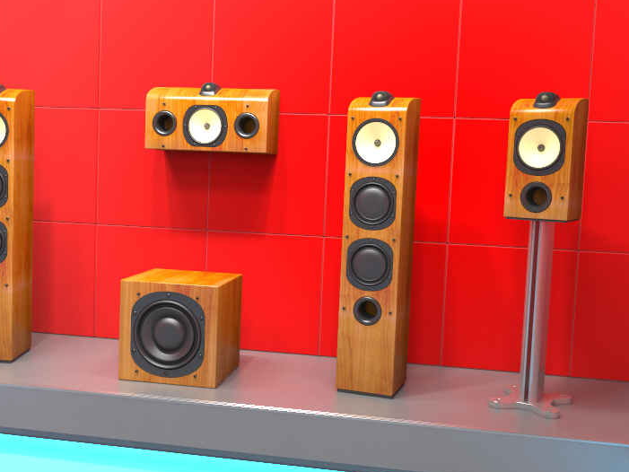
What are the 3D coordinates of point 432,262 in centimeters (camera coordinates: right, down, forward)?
(47, 11, 323)

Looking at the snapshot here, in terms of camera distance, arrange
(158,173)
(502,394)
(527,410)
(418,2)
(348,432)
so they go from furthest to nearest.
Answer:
(158,173) → (418,2) → (502,394) → (527,410) → (348,432)

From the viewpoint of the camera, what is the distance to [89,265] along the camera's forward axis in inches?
136

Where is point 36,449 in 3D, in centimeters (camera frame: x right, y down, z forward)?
(-98, 75, 278)

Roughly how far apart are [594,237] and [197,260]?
5.25 feet

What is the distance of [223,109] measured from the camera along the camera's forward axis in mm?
3072

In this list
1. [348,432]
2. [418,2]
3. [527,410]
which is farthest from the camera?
[418,2]

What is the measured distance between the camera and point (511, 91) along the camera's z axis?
10.3 feet

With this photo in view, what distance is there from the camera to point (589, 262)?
3.14 m

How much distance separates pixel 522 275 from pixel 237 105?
4.28 feet

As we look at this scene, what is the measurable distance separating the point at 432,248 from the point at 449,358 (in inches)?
17.8

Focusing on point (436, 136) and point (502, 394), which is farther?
point (436, 136)

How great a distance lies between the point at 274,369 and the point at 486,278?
918mm

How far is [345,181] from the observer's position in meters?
2.74

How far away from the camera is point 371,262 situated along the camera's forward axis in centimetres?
272

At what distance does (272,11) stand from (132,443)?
178 centimetres

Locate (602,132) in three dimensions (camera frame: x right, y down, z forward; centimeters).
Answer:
(110, -40, 310)

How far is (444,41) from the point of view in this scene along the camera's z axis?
10.4 feet

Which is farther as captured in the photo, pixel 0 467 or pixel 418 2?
pixel 418 2

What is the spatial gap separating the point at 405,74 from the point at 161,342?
55.7 inches

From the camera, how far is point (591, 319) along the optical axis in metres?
3.15

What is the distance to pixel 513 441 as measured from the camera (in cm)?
245

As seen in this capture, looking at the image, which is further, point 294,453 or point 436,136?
point 436,136
